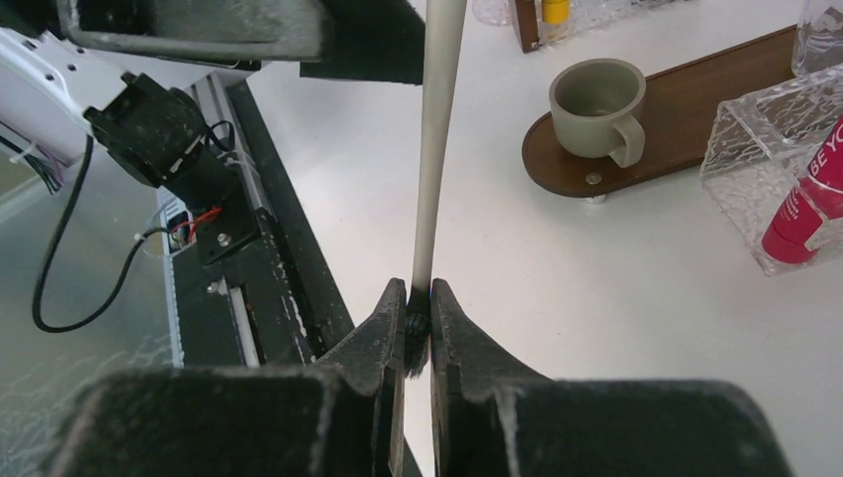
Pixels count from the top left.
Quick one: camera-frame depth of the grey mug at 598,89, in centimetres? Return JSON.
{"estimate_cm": 33.8}
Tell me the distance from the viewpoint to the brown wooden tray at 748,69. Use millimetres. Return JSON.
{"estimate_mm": 343}
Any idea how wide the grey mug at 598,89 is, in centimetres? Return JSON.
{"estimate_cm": 6.0}
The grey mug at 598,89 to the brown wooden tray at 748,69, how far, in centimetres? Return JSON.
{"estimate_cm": 12.6}
